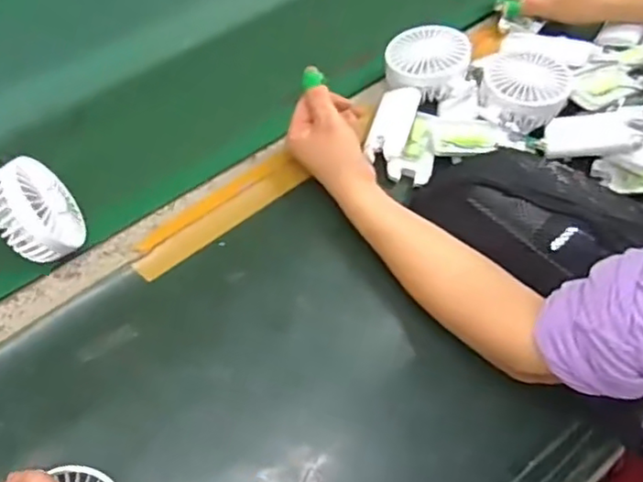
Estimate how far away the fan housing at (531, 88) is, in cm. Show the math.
Opposite edges: (478, 89), (571, 89)
Real size ≈ 9.8 cm
Apparent size = 571 - 478 = 93 px
Focal length ≈ 610 px
Depth = focal length × real size / apparent size = 610 × 9.8 / 93 = 64.3 cm
